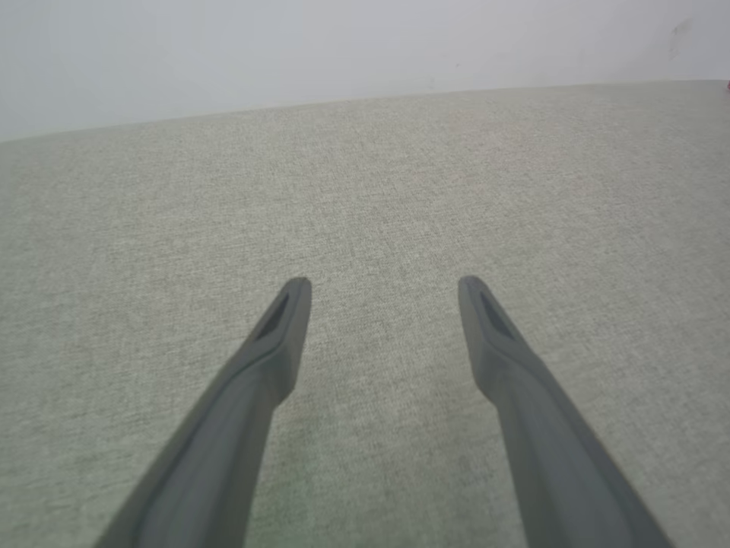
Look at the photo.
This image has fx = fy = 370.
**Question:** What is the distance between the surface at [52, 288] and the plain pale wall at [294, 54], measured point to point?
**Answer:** 0.427 m.

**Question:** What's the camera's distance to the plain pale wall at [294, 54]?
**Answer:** 0.486 m.

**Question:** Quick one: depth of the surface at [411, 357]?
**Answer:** 0.150 m.

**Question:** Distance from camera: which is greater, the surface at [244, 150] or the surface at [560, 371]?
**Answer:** The surface at [244, 150].

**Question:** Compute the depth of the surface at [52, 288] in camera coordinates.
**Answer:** 0.181 m.

